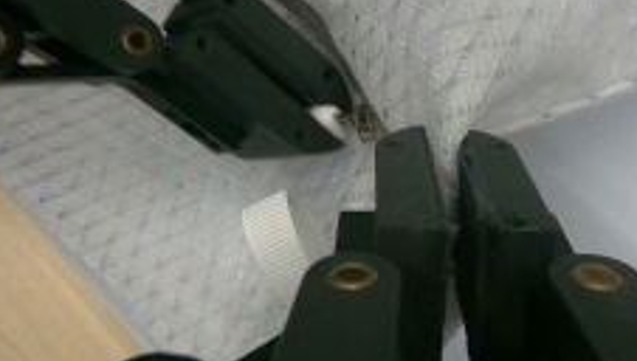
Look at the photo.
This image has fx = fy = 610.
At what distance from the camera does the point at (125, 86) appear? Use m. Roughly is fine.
Approximately 0.12 metres
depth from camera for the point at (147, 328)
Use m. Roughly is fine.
Approximately 0.17 metres
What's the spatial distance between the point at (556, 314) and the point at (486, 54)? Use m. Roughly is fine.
Approximately 0.06 metres
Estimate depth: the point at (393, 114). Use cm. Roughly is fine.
Approximately 13 centimetres
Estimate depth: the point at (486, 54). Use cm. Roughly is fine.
Approximately 11 centimetres
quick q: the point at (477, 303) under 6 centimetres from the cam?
Nope
